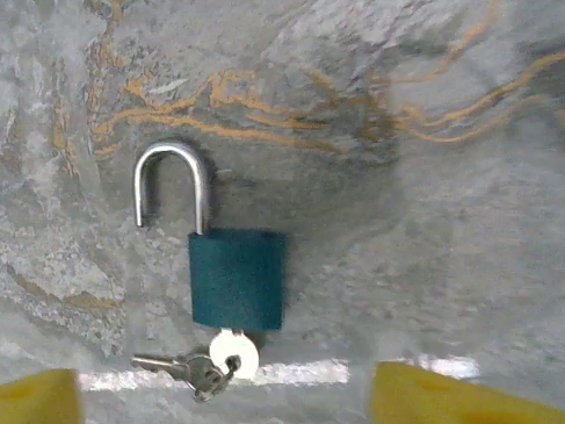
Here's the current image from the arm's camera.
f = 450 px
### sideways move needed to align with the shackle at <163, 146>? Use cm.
The side-to-side move that centers the gripper on the shackle at <163, 146> is 1.6 cm left.

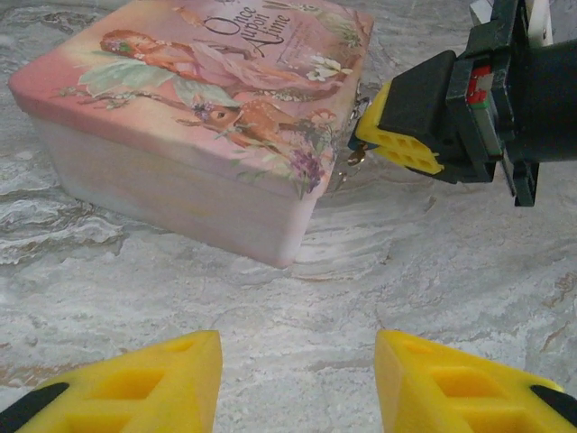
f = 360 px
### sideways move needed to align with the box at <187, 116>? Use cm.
The side-to-side move that centers the gripper on the box at <187, 116> is 6.0 cm left.

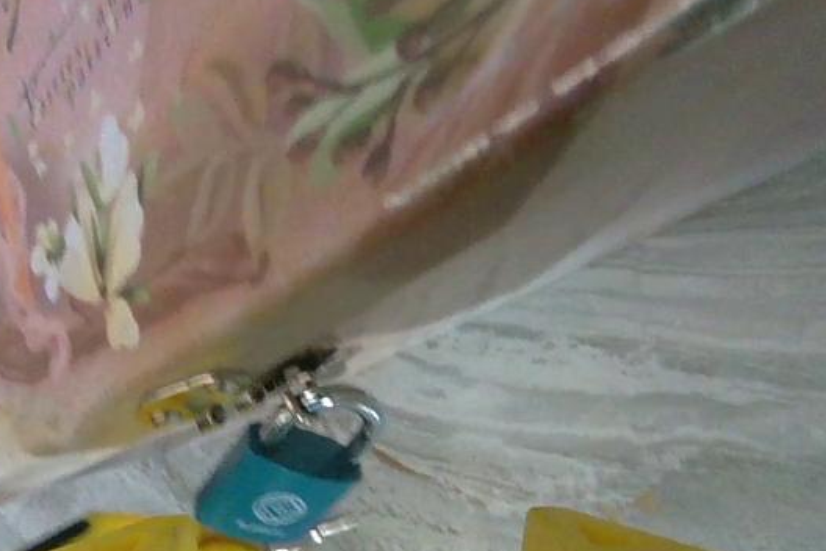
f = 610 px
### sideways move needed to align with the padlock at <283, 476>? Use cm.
The side-to-side move that centers the gripper on the padlock at <283, 476> is 1.4 cm left.

